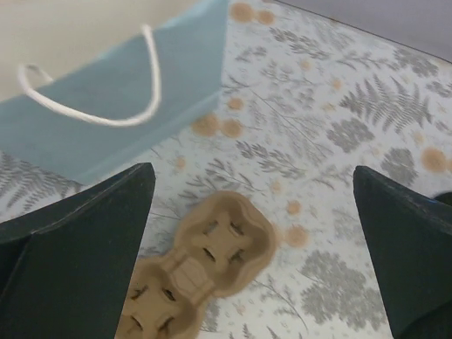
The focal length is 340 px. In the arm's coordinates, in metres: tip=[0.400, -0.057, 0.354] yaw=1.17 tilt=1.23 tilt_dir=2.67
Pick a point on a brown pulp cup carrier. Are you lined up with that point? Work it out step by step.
Brown pulp cup carrier: pixel (224, 243)
Spot straight below the gripper: (212, 227)
Offset right in the picture ≈ 0.017 m
Offset up in the picture ≈ -0.019 m
Picture right, in the arm's axes = (cos(yaw), sin(yaw)) = (cos(1.17), sin(1.17)) = (0.390, 0.921)
Picture up, in the arm's axes = (-sin(yaw), cos(yaw)) = (-0.921, 0.390)
Move = offset right × picture right + offset up × picture up = 0.017 × (0.390, 0.921) + (-0.019) × (-0.921, 0.390) = (0.024, 0.008) m
Target = tip + move = (0.400, -0.057) + (0.024, 0.008) = (0.424, -0.049) m
Distance to move = √(0.024² + 0.008²) = 0.025 m
Lined up (within 0.02 m)? 0.025 ≥ 0.02, so no
